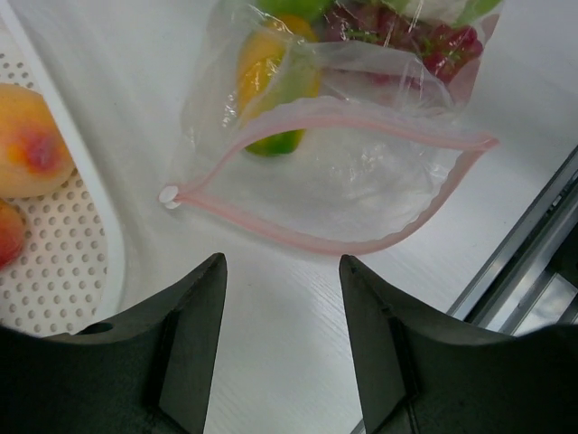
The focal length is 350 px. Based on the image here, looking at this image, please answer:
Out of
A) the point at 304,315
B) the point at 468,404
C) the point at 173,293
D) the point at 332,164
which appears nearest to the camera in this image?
the point at 468,404

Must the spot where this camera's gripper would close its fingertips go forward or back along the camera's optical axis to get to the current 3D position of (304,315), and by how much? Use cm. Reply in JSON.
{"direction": "forward", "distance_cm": 11.7}

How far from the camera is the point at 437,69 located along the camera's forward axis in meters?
0.293

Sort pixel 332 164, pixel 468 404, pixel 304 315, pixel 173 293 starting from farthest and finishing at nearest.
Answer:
pixel 332 164
pixel 304 315
pixel 173 293
pixel 468 404

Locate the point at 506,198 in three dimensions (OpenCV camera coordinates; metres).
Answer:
(0.178, -0.018, 0.288)

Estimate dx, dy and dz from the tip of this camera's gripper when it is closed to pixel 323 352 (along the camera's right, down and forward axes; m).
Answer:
(0.027, 0.078, 0.111)

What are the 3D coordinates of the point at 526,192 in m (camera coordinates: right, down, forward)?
(0.196, -0.023, 0.289)

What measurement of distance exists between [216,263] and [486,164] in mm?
259

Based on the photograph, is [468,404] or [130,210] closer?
[468,404]

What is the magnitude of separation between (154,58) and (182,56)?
0.026 m

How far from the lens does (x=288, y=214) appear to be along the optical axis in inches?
11.18

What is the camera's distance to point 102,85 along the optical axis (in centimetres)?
31.2

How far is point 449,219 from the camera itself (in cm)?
28.4

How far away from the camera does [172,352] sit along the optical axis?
0.079m

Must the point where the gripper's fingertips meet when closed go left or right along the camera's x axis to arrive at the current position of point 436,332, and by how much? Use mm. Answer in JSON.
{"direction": "right", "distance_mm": 32}

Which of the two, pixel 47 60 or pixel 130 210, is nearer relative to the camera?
pixel 130 210

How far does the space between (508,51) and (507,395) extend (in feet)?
1.210

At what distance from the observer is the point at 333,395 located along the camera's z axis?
0.253 metres

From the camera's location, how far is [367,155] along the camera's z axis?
296mm

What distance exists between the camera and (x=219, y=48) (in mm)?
320

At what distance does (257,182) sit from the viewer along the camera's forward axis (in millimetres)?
290

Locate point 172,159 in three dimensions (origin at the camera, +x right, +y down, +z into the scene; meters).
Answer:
(-0.099, -0.051, 0.295)

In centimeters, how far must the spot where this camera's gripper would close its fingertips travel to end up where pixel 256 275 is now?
12.8

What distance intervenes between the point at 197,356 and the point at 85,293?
8.32 inches

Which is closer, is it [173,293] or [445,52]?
[173,293]

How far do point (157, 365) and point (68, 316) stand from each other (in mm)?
242

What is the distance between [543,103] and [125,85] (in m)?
0.370
